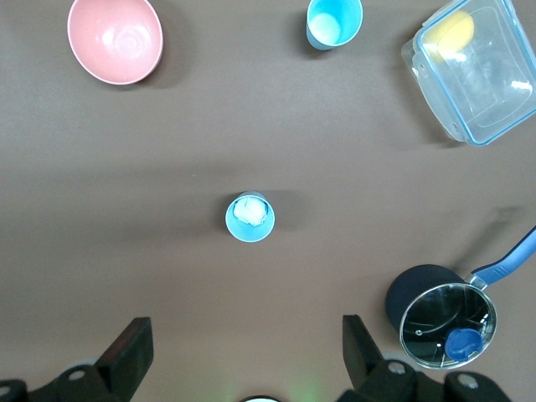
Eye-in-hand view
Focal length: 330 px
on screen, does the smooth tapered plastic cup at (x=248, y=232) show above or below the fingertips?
above
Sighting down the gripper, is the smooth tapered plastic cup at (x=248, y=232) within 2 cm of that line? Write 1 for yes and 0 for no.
0
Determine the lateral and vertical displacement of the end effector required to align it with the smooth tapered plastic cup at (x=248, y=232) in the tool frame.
2.3 cm left, 3.7 cm down
